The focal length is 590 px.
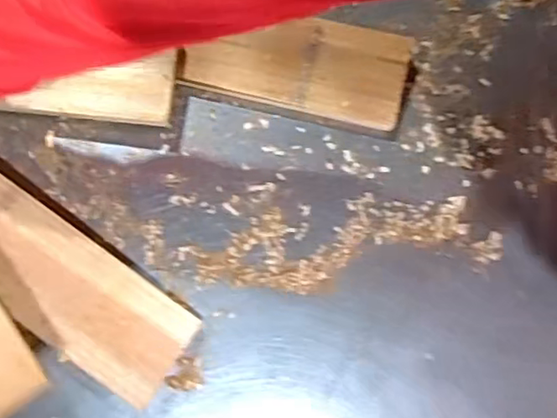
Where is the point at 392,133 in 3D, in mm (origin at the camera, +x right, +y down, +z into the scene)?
(95, -65, 519)

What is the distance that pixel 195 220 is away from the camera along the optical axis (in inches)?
19.18

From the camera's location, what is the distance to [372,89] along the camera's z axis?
50.8cm

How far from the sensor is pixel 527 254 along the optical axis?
50.9 centimetres

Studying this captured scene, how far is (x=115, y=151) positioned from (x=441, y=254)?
28.4 centimetres

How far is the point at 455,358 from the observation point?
48.8 centimetres

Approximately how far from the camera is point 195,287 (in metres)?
0.48

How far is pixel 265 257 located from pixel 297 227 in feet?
0.12

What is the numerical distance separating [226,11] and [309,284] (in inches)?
9.70

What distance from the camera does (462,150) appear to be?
51.9 cm

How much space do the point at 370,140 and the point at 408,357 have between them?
0.587ft

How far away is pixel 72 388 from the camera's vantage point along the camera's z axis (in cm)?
45.4

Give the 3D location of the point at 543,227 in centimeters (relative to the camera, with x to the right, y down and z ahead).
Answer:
(21.5, 1.4, 51.4)

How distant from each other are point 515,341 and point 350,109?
227 millimetres

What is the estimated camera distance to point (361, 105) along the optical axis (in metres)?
0.51

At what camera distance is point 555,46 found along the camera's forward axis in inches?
21.48

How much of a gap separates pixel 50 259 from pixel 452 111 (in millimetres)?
357

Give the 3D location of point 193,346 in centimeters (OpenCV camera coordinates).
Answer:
(-6.8, 10.6, 46.4)
